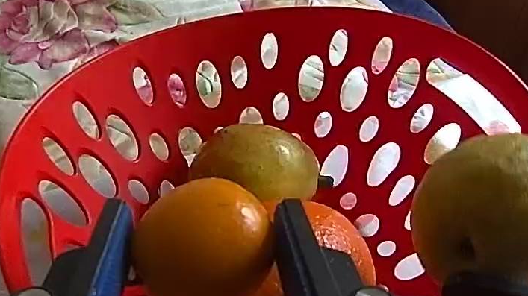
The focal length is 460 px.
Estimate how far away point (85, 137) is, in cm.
20.7
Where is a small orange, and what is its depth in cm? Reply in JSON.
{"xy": [204, 250], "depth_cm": 10.2}
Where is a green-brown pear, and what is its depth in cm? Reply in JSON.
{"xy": [256, 160], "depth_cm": 21.7}
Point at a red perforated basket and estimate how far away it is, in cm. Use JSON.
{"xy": [286, 56], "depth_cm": 26.8}
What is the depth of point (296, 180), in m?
0.218
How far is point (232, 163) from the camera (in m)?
0.217
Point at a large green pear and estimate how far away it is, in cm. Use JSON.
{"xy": [495, 205], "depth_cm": 10.9}
